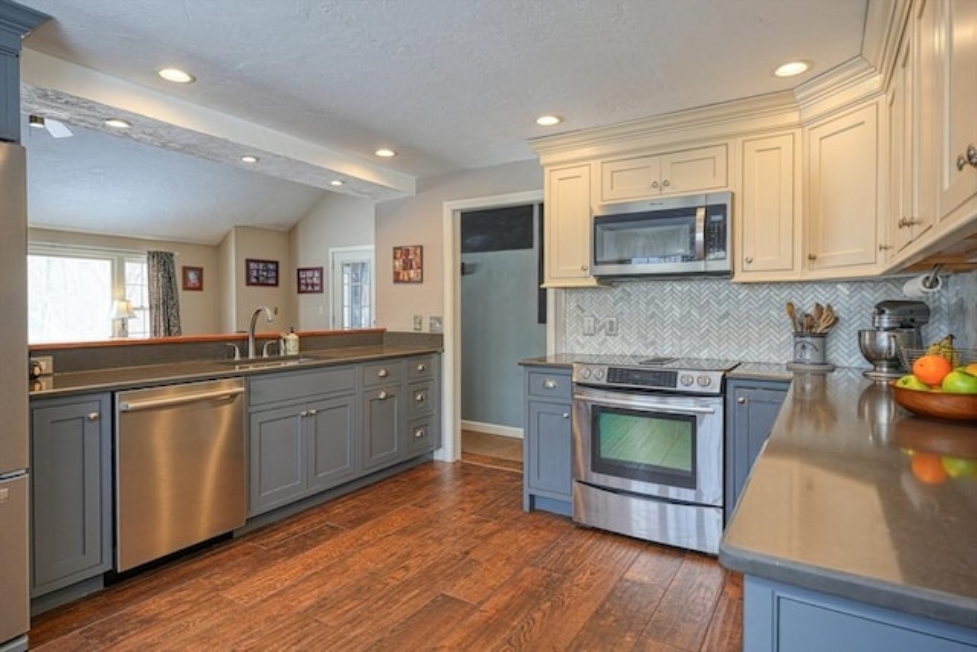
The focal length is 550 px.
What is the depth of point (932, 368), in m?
1.498
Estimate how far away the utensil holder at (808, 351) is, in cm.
285.7
